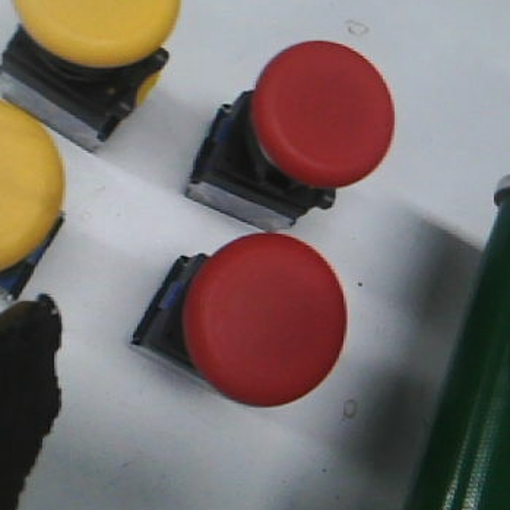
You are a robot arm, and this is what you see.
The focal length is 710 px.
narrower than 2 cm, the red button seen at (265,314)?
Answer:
nope
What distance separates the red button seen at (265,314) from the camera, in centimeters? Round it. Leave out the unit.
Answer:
16
